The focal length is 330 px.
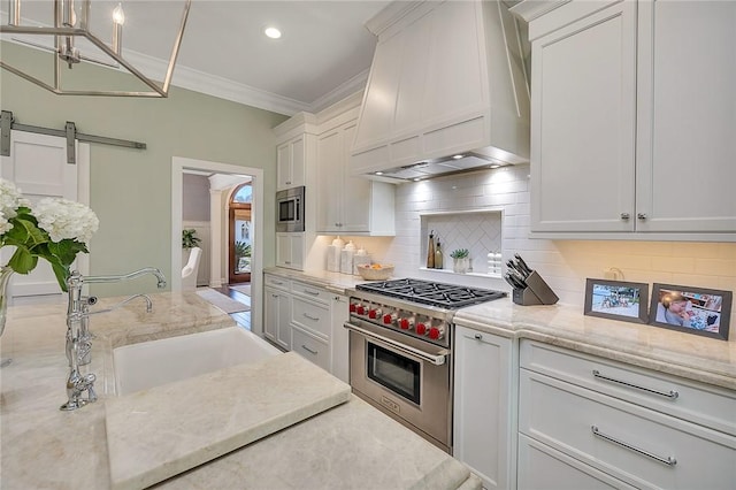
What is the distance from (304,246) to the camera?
11.6ft

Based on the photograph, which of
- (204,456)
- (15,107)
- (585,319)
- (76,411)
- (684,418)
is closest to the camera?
(204,456)

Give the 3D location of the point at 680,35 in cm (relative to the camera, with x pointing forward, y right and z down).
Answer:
(136, 127, -85)

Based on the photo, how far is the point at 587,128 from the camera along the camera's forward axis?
161 cm

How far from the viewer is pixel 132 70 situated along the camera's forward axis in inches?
41.6

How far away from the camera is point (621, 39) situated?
150cm

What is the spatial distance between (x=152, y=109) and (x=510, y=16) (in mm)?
3142

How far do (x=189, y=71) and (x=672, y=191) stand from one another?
3.86m

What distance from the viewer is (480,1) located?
6.30 ft

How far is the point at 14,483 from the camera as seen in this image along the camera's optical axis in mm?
592

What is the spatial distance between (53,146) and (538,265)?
12.5 feet

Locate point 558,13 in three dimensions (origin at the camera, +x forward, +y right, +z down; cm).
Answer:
(169, 96, -117)

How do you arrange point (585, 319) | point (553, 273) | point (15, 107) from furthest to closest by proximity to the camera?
1. point (15, 107)
2. point (553, 273)
3. point (585, 319)

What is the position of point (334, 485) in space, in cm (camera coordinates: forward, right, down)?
(58, -6, 42)

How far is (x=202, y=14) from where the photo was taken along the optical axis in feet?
8.05

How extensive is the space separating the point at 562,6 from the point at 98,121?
356cm

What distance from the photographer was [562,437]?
4.82ft

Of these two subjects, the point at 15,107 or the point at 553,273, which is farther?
the point at 15,107

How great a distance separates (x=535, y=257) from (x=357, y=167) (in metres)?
1.43

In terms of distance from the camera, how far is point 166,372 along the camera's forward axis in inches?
62.6

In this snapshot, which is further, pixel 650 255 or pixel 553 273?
pixel 553 273

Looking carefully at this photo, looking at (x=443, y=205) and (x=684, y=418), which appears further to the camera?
(x=443, y=205)

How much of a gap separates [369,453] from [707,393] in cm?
125
